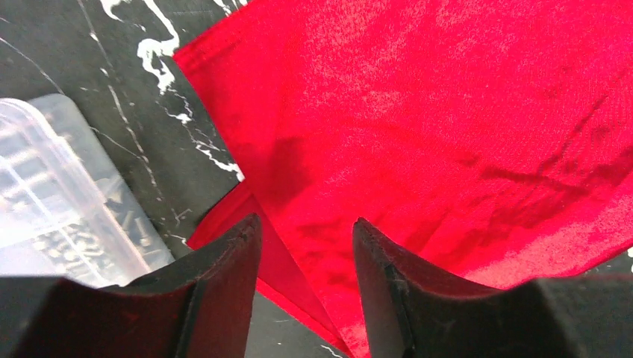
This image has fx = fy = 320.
Prompt: What is the projected distance from the fingertips to the cloth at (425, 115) along the approach direction?
A. 84 millimetres
B. 56 millimetres
Response: B

Prompt: To grab the cloth, do I steer left or right?
A. right
B. left
Response: A

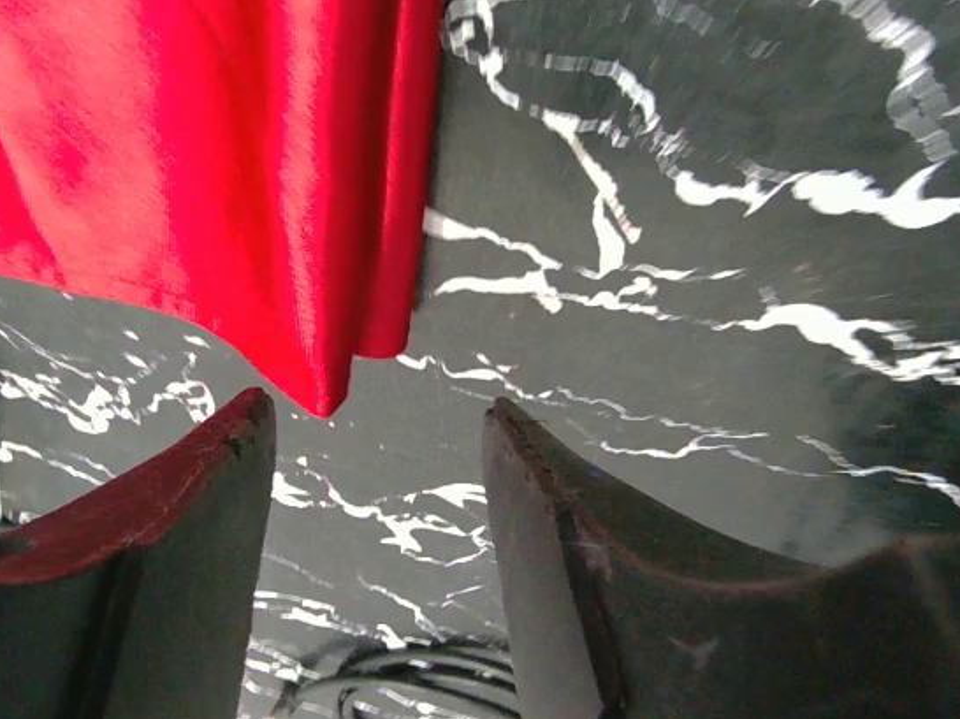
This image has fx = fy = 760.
Prompt: What is the projected distance from the fingertips to the cloth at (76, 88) along the approach direction?
A. 79 millimetres
B. 117 millimetres
C. 53 millimetres
D. 174 millimetres
Response: A

Prompt: To grab the cloth, do I steer left or right?
A. left
B. right
Response: A

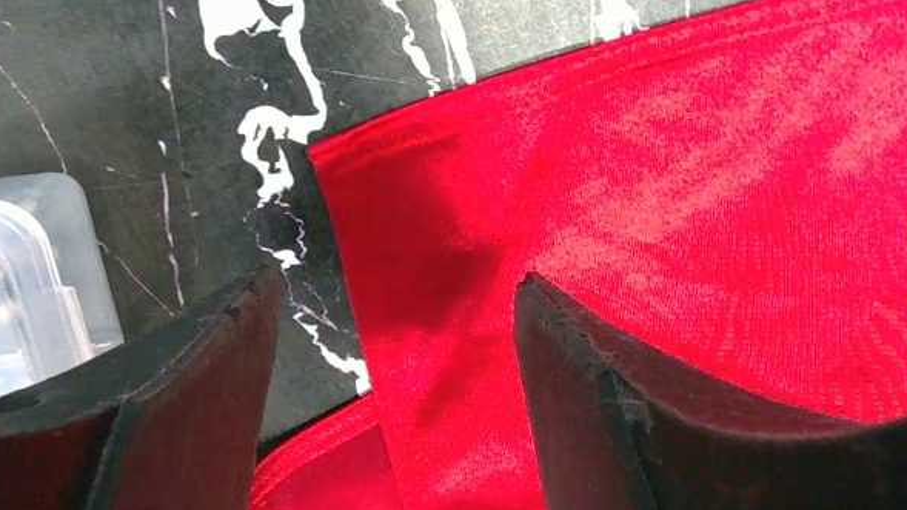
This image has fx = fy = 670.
Prompt: What is the projected distance from the fingertips to the cloth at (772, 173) along the approach direction?
A. 28 millimetres
B. 40 millimetres
Response: A

Prompt: To grab the cloth, do I steer left or right?
A. right
B. left
Response: A

